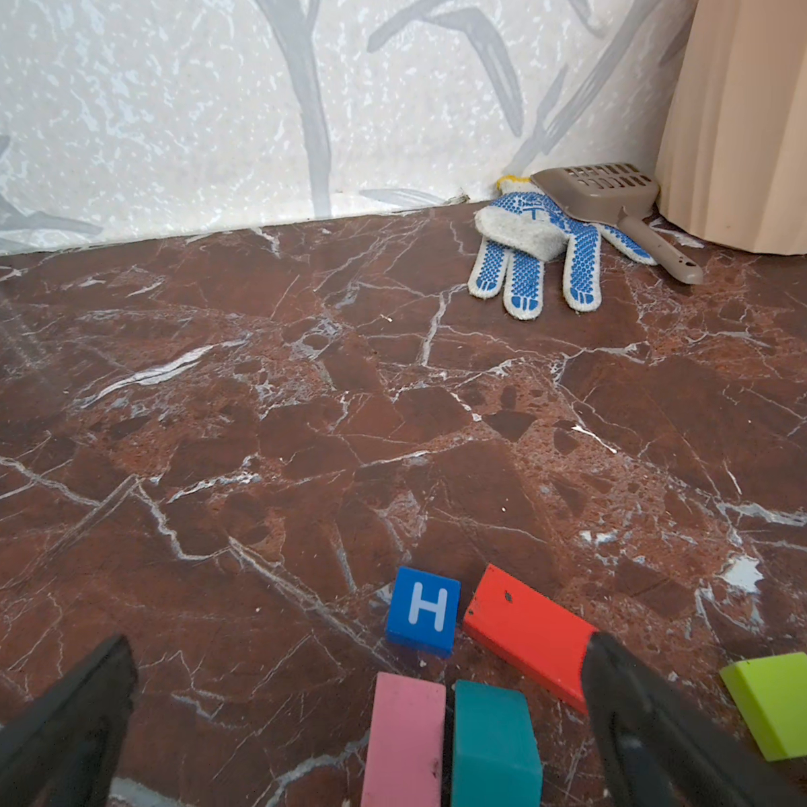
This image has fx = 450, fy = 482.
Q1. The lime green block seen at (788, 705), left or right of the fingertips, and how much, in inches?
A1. right: 6.7 in

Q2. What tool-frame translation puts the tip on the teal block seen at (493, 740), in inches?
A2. right: 2.1 in; down: 3.7 in; forward: 1.4 in

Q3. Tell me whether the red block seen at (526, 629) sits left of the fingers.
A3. no

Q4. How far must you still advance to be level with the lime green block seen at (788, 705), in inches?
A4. 1.8 in

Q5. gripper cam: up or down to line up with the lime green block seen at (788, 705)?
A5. down

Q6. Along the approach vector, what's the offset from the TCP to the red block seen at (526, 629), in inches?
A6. 2.9 in

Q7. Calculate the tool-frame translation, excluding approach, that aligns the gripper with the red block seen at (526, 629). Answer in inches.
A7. right: 3.0 in; down: 3.4 in

